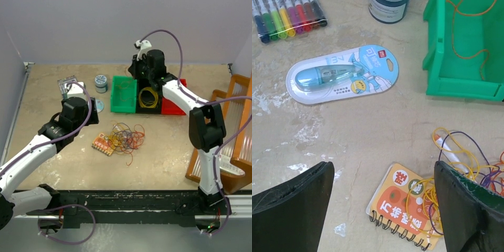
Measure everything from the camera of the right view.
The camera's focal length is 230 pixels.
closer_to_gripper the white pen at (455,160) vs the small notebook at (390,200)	the small notebook
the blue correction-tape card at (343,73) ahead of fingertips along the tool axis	7.8 inches
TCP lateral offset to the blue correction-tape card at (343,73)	left: 2.7 inches
